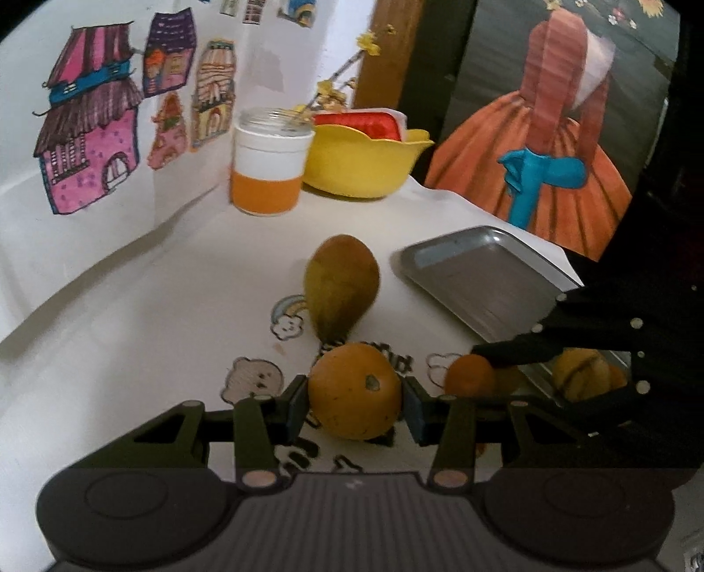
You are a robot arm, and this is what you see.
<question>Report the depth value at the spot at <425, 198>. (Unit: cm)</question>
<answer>49.6 cm</answer>
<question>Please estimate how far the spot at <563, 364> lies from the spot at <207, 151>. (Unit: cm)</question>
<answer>34.9 cm</answer>
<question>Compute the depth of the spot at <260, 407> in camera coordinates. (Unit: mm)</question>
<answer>103 mm</answer>
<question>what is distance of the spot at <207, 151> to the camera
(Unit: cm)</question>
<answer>25.4 cm</answer>
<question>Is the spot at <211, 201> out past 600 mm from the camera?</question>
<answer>no</answer>
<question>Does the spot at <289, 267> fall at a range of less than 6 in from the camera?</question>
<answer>no</answer>
